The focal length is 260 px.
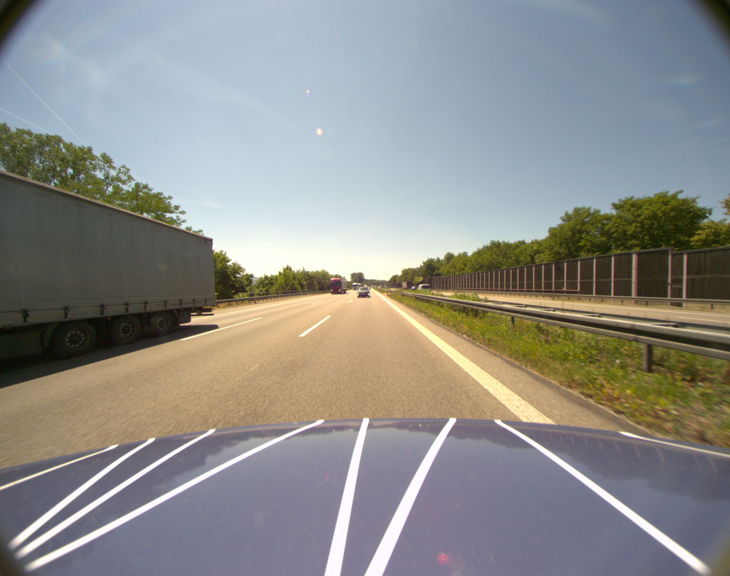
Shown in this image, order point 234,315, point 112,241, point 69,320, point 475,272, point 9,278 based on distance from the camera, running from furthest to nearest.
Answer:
1. point 475,272
2. point 234,315
3. point 112,241
4. point 69,320
5. point 9,278

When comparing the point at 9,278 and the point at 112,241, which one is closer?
the point at 9,278

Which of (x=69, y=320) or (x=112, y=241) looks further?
(x=112, y=241)

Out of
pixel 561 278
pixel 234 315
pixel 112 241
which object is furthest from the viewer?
pixel 561 278

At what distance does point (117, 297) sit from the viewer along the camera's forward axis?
7.35 metres

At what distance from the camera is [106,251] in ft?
23.2

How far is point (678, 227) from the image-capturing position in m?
25.7

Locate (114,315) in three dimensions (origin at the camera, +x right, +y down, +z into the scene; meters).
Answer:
(-7.12, 0.69, 7.25)

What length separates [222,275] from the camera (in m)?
30.8

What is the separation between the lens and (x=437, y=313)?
44.2 feet

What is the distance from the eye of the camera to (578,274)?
96.1 feet

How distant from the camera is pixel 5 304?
200 inches

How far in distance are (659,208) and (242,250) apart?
130ft

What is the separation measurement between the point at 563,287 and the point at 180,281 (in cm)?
3814

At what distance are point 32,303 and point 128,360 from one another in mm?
2110

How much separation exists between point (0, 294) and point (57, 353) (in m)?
1.84

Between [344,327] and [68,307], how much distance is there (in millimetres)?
7769

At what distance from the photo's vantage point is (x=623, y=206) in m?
30.1

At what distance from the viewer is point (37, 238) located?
18.5ft

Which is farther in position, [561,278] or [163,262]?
[561,278]

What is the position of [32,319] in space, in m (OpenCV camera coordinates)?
(-7.14, 0.60, 5.48)

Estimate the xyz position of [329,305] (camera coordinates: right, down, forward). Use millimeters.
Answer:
(-3433, 1337, 23981)

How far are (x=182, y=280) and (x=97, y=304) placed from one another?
10.6ft
